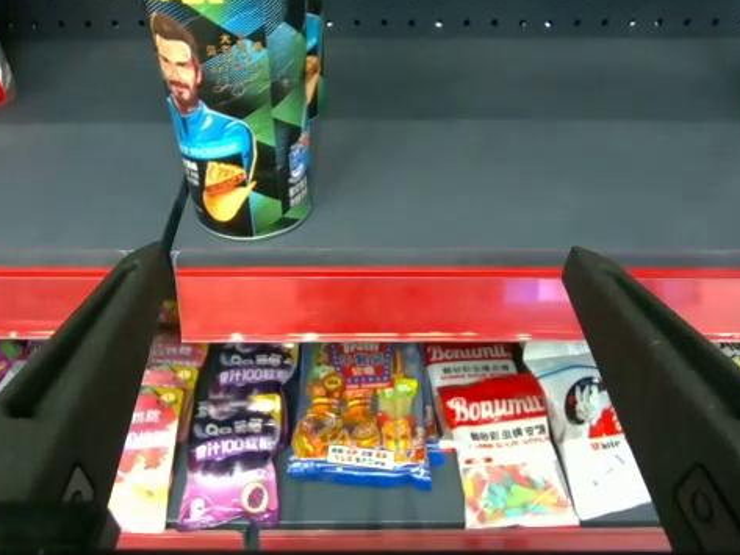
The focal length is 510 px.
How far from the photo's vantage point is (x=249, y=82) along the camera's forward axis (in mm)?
213

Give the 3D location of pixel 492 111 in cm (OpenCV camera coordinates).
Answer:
(8.9, -12.2, 38.6)

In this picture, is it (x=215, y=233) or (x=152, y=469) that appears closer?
(x=215, y=233)

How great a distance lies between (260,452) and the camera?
60.6 cm

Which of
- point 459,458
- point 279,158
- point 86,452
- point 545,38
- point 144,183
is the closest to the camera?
point 86,452

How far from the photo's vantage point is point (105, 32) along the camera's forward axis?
452 millimetres

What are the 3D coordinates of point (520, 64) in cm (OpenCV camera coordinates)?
(12.6, -18.1, 44.6)

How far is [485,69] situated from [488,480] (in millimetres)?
448

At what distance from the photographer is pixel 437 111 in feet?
1.26

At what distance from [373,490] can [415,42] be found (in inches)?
19.06

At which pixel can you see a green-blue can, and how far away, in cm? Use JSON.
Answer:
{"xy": [247, 122], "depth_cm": 22.5}

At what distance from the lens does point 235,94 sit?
21.5cm

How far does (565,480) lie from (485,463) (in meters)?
0.10

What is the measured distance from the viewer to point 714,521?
0.08 metres

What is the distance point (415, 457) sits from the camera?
612mm

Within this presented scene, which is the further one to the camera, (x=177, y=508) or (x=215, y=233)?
(x=177, y=508)

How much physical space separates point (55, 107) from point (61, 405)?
14.95 inches

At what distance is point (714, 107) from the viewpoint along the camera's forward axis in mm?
403
